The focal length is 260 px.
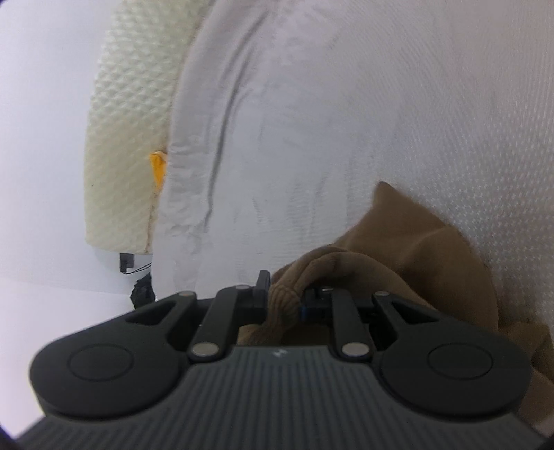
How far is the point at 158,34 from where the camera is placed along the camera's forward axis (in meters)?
0.725

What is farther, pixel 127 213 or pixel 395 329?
pixel 127 213

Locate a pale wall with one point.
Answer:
[42, 138]

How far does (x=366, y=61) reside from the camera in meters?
0.274

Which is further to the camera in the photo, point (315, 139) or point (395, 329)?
point (315, 139)

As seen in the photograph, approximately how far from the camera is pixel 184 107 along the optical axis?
649 millimetres

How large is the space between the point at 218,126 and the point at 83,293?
1641 mm

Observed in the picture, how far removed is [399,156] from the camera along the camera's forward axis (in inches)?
9.28

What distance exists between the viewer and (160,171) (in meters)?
0.956

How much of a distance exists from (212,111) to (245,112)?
0.406 ft

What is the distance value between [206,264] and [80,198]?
0.913 meters

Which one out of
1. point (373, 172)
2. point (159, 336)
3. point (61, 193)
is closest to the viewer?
point (159, 336)

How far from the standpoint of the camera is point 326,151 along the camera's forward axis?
340 millimetres

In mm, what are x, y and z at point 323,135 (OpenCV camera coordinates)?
(61, -116, 348)

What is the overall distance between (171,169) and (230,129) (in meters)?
0.256

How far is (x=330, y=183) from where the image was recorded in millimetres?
329

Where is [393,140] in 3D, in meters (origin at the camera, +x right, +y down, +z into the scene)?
(0.118, -0.080, 0.242)

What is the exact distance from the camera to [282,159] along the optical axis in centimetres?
43.9

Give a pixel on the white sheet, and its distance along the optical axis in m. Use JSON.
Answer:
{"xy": [346, 120], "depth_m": 0.305}
